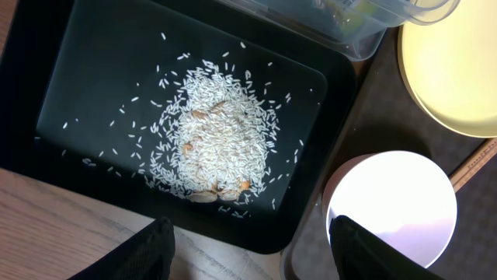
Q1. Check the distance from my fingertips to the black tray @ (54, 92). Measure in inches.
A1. 9.6

